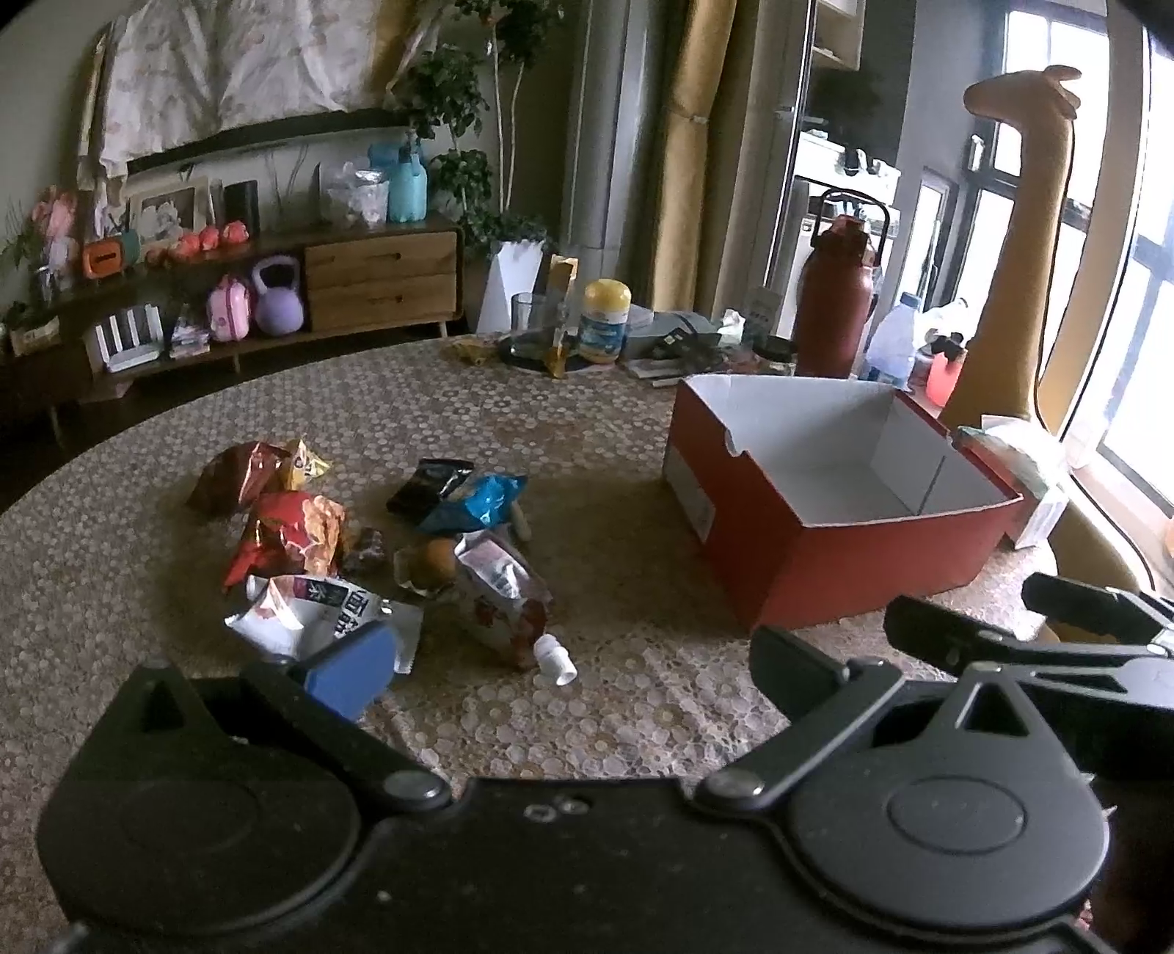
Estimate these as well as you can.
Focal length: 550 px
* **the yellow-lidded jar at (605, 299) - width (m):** 0.059
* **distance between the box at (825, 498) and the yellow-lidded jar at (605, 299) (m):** 0.366
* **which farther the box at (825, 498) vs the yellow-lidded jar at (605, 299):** yellow-lidded jar
